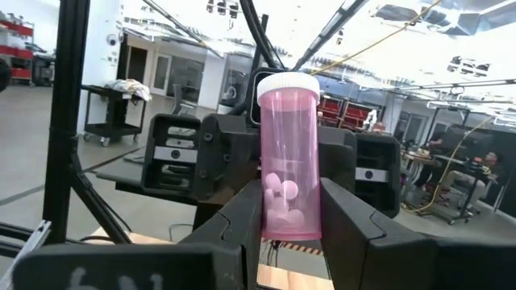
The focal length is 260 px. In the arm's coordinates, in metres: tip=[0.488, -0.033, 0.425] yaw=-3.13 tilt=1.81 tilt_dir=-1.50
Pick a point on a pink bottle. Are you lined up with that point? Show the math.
Pink bottle: at (287, 89)
Where the gripper would land if lowered straight down: (286, 190)
Gap right in the picture ~ -0.010 m
Gap up in the picture ~ -0.001 m
Picture right, in the arm's axes = (cos(yaw), sin(yaw)) = (cos(-3.13), sin(-3.13)) = (-1.000, -0.012)
Picture up, in the arm's axes = (-sin(yaw), cos(yaw)) = (0.012, -1.000)
Move = gap right * picture right + gap up * picture up = -0.010 * (-1.000, -0.012) + (-0.001) * (0.012, -1.000) = (0.010, 0.001) m
Goal = tip + move = (0.488, -0.033) + (0.010, 0.001) = (0.498, -0.032) m
Length of the move = sqrt(0.010**2 + 0.001**2) = 0.010 m
Lined up (within 0.02 m)? 0.010 < 0.02, so yes
